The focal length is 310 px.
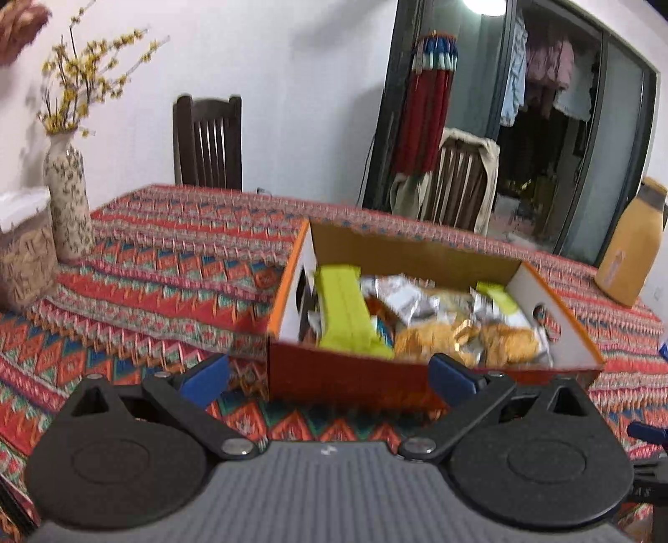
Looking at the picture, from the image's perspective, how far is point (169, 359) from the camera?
0.813ft

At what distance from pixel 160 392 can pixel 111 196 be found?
65.5cm

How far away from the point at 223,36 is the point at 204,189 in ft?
2.00

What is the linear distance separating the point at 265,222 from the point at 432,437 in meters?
0.51

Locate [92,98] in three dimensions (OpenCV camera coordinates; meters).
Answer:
(-0.335, -0.253, 0.286)

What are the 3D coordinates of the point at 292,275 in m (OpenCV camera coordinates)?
(-0.033, -0.003, 0.279)

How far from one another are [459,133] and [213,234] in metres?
1.43

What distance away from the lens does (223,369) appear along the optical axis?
122mm

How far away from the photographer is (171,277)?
0.36 meters

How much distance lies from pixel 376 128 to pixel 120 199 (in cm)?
151.3

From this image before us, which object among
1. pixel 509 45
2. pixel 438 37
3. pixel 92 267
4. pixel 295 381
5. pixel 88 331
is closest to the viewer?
pixel 295 381

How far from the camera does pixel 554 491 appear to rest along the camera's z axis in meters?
0.04

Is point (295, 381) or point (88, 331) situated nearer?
point (295, 381)

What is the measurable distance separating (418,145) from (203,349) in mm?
1420

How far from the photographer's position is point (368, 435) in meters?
0.22

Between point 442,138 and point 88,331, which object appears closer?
point 88,331

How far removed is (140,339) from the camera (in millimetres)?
260

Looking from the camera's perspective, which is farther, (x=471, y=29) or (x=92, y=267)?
(x=471, y=29)

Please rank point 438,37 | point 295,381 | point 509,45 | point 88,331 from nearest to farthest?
point 295,381 < point 88,331 < point 438,37 < point 509,45

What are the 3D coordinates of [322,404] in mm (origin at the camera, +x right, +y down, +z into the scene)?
(-6, 100, 235)

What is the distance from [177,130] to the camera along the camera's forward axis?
2.311 ft

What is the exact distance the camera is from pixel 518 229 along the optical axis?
320.5cm

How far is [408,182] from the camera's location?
149.4 cm
